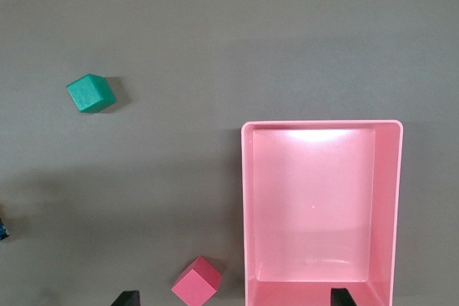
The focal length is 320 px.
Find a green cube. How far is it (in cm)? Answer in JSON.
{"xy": [91, 92], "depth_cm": 53.9}
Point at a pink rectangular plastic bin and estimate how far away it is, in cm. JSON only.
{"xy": [320, 179], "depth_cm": 58.9}
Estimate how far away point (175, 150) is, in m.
0.60
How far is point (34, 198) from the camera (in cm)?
63.1
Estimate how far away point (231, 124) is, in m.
0.58
